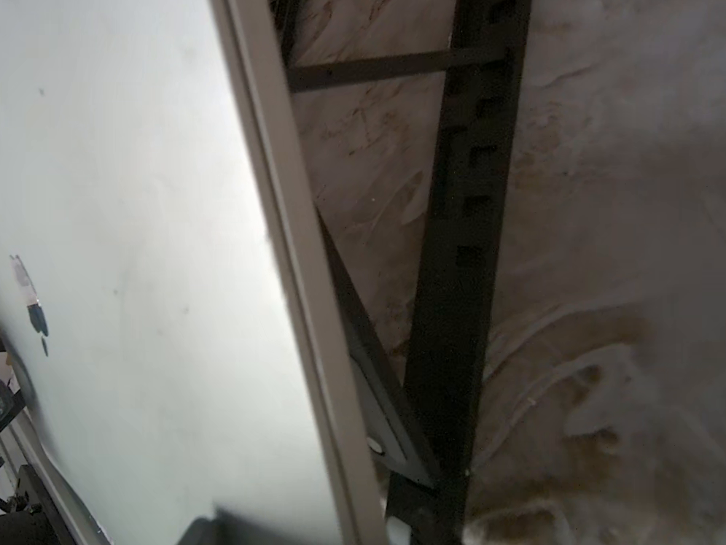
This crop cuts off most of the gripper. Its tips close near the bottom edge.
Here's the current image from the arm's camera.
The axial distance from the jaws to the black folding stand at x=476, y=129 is 11.6 centimeters.
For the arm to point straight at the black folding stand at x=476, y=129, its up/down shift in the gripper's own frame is 4.8 centimeters up.
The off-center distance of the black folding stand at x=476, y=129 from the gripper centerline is 5.5 centimeters right.
